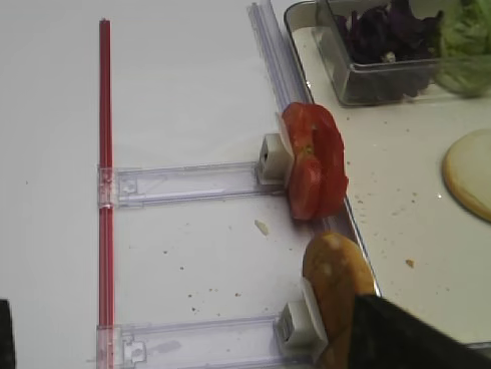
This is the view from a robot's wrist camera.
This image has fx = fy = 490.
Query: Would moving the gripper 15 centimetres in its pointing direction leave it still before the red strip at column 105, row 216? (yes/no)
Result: yes
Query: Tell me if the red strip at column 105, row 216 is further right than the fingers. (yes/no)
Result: no
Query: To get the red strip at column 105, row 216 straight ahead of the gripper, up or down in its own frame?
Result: down
